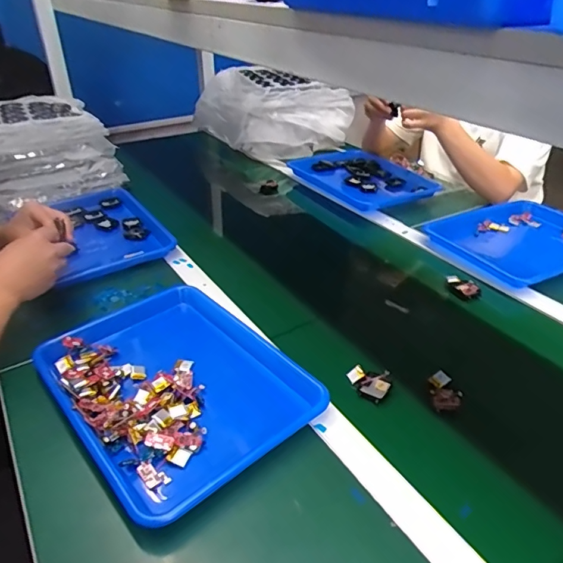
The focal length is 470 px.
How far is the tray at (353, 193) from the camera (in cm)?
118.4
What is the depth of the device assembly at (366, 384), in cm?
60.1
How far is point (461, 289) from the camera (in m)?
0.779
